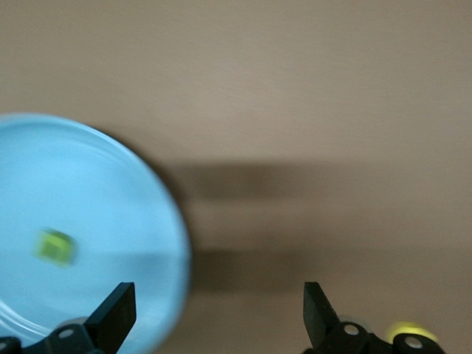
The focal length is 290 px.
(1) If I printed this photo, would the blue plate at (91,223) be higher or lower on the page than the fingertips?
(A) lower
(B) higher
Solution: (B)
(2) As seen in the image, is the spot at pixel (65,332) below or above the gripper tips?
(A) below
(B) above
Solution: (A)
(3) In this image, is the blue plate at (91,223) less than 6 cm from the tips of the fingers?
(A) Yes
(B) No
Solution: (B)
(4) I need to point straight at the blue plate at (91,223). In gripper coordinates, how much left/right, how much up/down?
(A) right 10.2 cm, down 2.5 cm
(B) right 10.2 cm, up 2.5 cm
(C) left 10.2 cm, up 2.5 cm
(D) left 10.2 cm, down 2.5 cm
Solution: (C)
